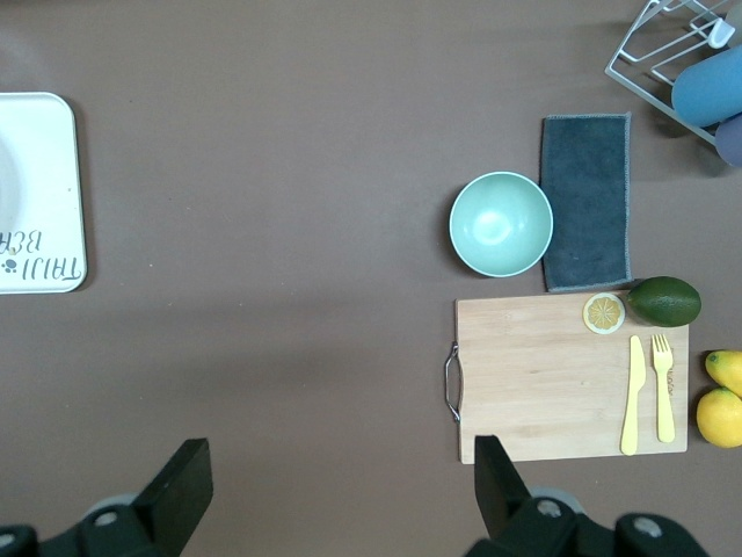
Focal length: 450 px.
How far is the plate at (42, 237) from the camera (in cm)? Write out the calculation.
True size ≈ 27.0 cm
Edges: (43, 92), (43, 293)
Size in pixels = 293 - 92 = 201 px
Distance from the camera = focal length · true size / size in pixels = 450 · 27.0 / 201 = 60.4 cm
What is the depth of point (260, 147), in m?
0.605
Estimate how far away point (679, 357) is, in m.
0.625
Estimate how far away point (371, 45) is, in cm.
59.4
